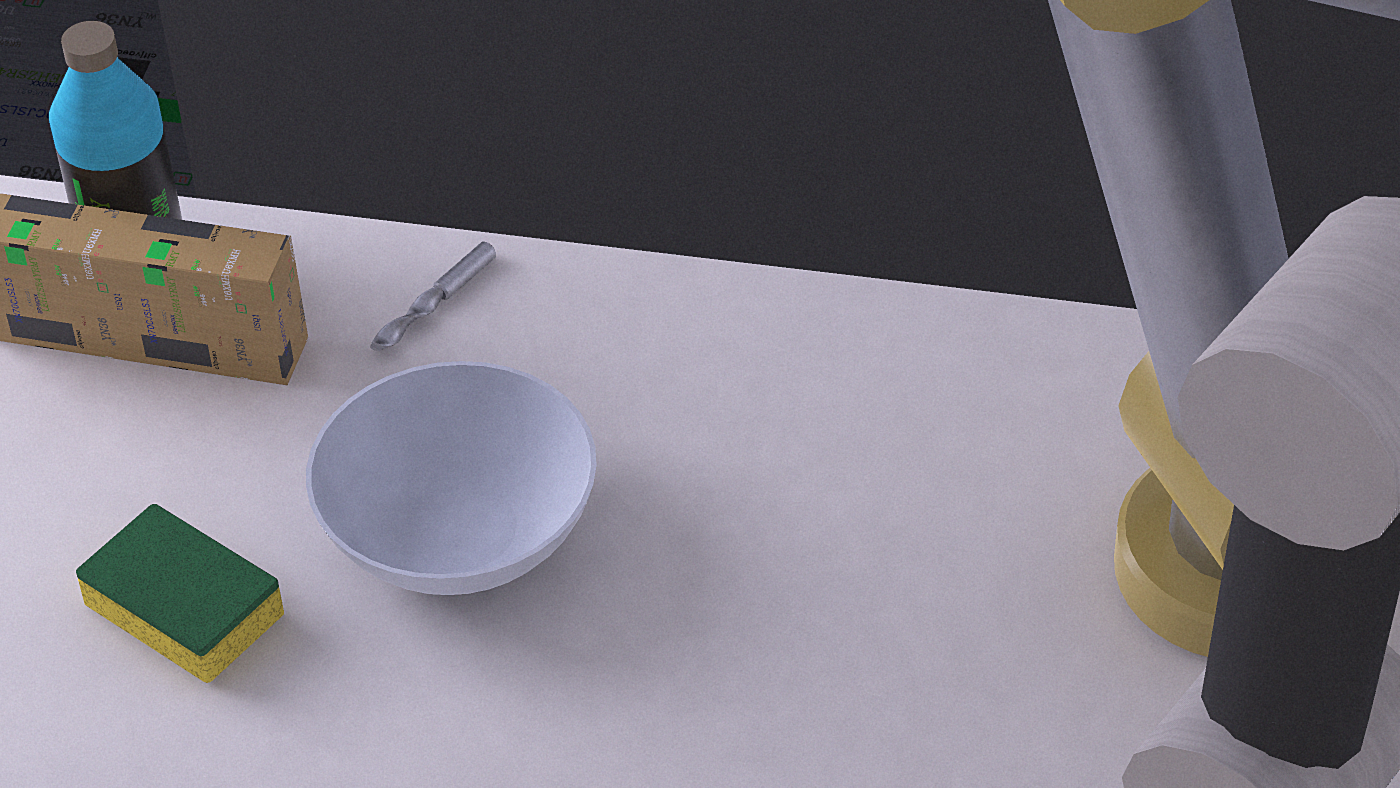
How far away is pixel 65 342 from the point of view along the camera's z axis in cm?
188.2

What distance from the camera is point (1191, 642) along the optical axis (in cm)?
170.0

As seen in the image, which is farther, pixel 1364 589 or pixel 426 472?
pixel 426 472

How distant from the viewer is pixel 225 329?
1840 mm

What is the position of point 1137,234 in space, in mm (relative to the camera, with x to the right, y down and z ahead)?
(205, -75, 1489)

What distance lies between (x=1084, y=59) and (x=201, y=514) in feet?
2.10

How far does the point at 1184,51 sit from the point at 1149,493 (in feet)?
1.37

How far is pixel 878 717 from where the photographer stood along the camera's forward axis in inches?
66.40

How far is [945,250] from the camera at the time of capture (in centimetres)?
238.0

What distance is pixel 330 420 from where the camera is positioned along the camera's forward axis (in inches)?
69.65

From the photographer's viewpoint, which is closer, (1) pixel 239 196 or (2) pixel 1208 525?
(2) pixel 1208 525

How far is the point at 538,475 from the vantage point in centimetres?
179.2

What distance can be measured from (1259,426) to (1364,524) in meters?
0.06

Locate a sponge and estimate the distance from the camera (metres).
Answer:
[180, 592], 1.720 metres

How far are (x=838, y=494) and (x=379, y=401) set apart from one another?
0.26 meters

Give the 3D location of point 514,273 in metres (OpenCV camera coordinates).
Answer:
(-0.112, -0.073, 1.923)

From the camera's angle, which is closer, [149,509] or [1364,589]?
[1364,589]

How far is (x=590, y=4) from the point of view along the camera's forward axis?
227.2 centimetres
